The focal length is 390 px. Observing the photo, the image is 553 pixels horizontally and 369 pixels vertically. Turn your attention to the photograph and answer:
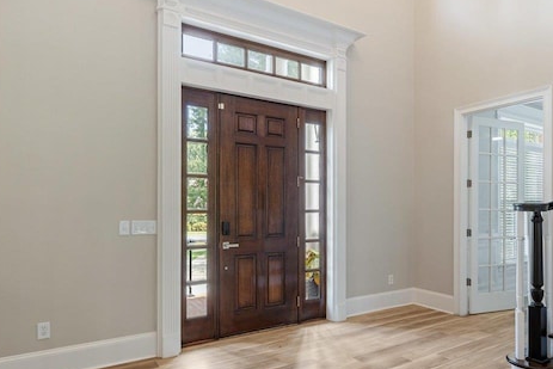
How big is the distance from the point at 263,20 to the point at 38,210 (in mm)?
2650

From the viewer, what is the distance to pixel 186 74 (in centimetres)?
362

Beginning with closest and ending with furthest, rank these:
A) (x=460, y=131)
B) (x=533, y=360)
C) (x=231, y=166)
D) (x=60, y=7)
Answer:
(x=533, y=360), (x=60, y=7), (x=231, y=166), (x=460, y=131)

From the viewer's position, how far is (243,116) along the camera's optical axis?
3.93 m

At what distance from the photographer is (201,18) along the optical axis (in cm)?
370

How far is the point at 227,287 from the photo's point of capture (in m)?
3.76

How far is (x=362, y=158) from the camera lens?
4.70m

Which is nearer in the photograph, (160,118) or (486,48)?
(160,118)

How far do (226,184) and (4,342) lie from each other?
81.6 inches

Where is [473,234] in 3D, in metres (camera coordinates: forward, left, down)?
(4.50, -2.39, 0.61)

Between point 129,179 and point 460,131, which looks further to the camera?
point 460,131

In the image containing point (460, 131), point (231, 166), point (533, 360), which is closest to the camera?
point (533, 360)

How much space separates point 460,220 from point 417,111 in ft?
5.17

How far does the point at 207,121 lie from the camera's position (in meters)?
3.76

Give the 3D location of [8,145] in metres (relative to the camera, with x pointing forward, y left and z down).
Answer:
(2.99, 1.92, -0.27)

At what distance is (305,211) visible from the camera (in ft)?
14.1

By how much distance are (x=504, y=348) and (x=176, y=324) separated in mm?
2968

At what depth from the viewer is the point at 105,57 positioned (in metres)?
3.35

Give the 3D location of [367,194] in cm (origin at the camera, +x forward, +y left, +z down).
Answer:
(472, -113, 12)

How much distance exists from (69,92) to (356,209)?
310 centimetres

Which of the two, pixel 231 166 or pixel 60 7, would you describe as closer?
pixel 60 7

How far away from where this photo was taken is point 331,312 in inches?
169

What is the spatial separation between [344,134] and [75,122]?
2.66 metres
